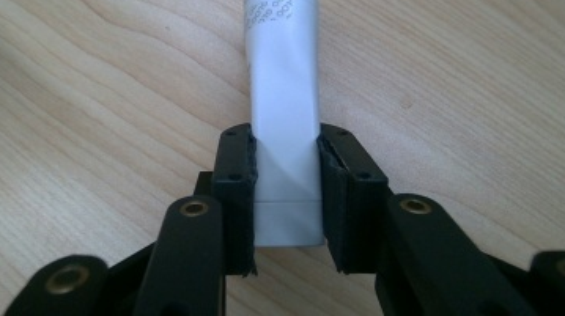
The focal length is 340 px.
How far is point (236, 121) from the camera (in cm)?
13.0
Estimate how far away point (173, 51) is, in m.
0.136
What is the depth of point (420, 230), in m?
0.060
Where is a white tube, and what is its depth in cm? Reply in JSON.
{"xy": [282, 87], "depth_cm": 8.0}
